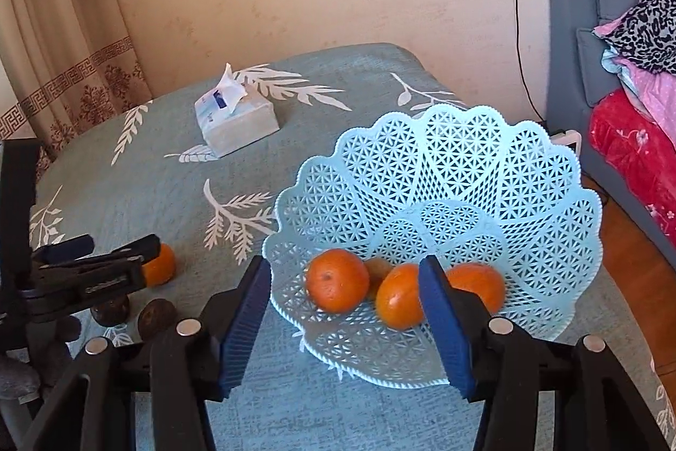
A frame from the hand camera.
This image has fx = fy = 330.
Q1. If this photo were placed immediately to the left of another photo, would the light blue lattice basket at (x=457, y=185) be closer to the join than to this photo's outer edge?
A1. Yes.

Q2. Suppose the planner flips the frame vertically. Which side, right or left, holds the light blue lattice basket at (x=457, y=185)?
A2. Right.

